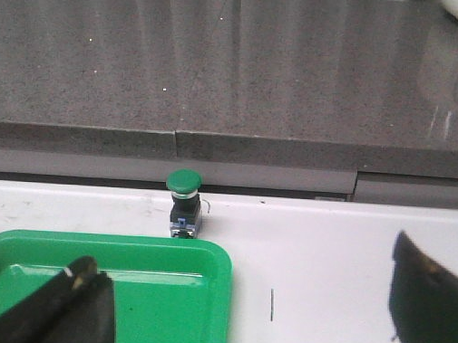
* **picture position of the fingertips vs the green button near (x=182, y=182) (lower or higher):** lower
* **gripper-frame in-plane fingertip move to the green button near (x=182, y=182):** left: 6.7 centimetres, then down: 11.7 centimetres
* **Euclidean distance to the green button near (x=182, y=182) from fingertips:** 37.1 centimetres
